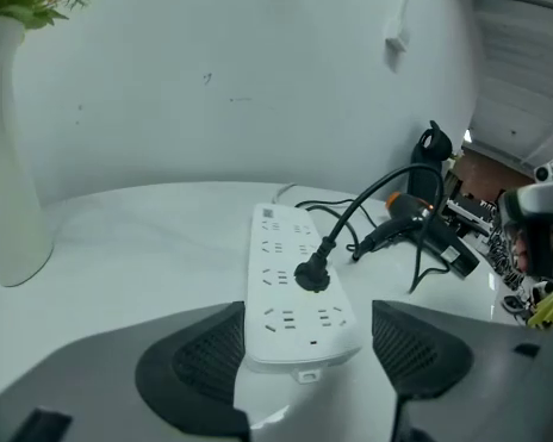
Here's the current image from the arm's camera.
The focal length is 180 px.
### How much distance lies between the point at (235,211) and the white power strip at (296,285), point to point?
7.8 inches

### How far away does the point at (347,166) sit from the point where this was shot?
23.6 inches

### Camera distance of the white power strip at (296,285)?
6.4 inches

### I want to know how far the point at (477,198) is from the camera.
119.9 inches

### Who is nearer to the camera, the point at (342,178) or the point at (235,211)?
the point at (235,211)

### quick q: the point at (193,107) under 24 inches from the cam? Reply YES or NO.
YES

